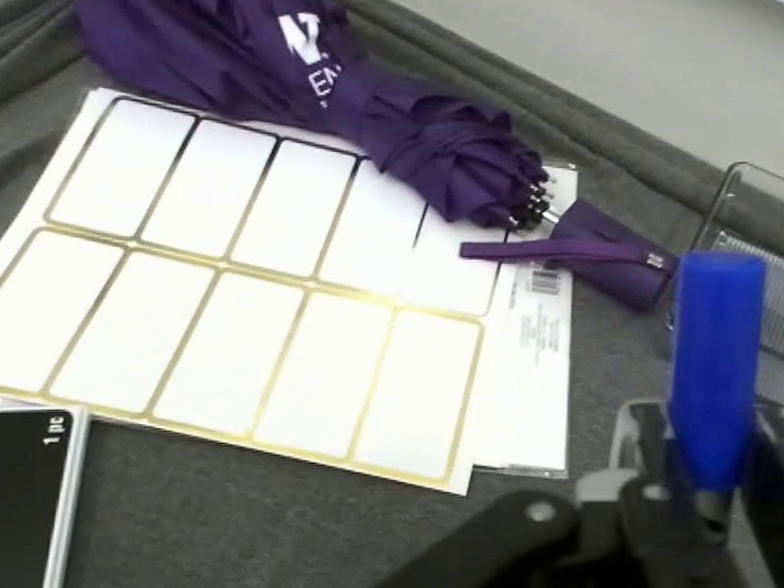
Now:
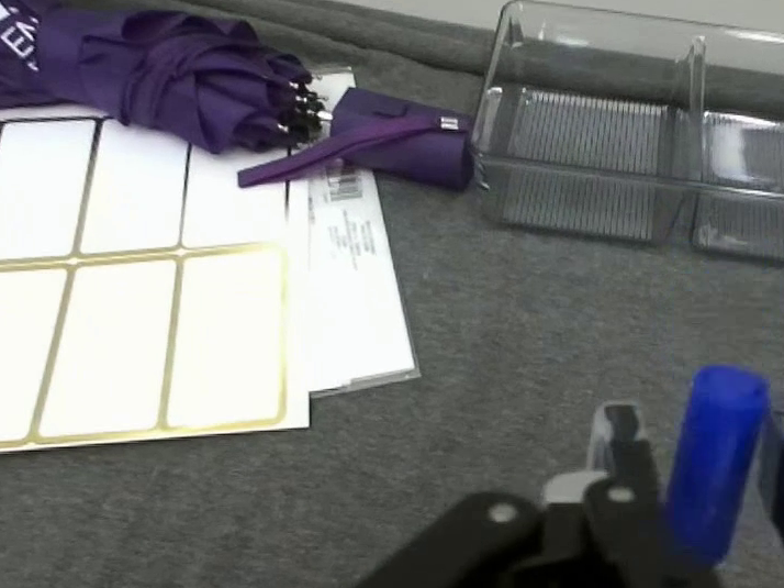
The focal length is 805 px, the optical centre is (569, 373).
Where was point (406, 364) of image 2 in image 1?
[558, 464]
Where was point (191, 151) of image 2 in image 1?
[427, 209]
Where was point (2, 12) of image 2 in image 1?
[316, 56]
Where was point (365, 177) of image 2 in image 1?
[564, 276]
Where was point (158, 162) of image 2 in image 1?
[398, 211]
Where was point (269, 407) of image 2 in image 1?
[438, 467]
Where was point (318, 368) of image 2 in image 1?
[485, 445]
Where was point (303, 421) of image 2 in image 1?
[462, 489]
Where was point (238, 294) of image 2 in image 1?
[436, 355]
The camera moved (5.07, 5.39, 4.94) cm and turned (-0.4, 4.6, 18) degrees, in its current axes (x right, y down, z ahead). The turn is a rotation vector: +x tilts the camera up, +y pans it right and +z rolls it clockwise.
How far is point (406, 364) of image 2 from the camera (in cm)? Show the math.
In image 1: (558, 464)
Lens distortion: small
Without the rotation = (558, 464) rotated by (0.4, -4.6, -18) degrees = (522, 468)
Disparity in x = 522 - 406 = 116 px
Pixels from centre = 522 - 569 = -47 px
Depth = (focal length * move right - pixels from centre * move ahead) / disparity = (805 * 5.07 - (-47) * 4.94) / 116 = (4081.35 - (-232.18)) / 116 = 4313.53 / 116 = 37.2 cm
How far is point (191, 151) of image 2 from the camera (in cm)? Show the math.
In image 1: (427, 209)
Lens distortion: small
Without the rotation = (427, 209) rotated by (0.4, -4.6, -18) degrees = (314, 263)
Disparity in x = 314 - 191 = 123 px
Pixels from centre = 314 - 569 = -255 px
Depth = (focal length * move right - pixels from centre * move ahead) / disparity = (805 * 5.07 - (-255) * 4.94) / 123 = (4081.35 - (-1259.7)) / 123 = 5341.05 / 123 = 43.4 cm
